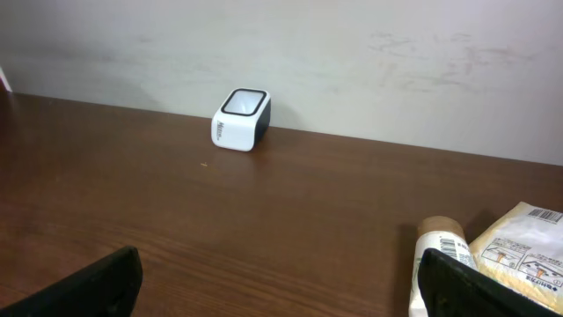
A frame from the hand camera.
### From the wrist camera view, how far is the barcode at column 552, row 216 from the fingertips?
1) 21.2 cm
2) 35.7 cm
2)

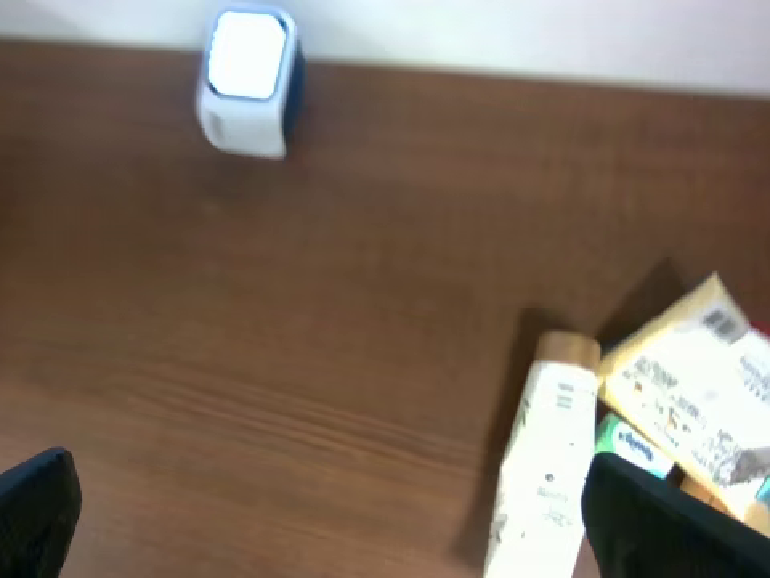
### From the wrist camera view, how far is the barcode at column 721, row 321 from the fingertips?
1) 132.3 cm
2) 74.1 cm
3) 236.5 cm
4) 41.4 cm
4)

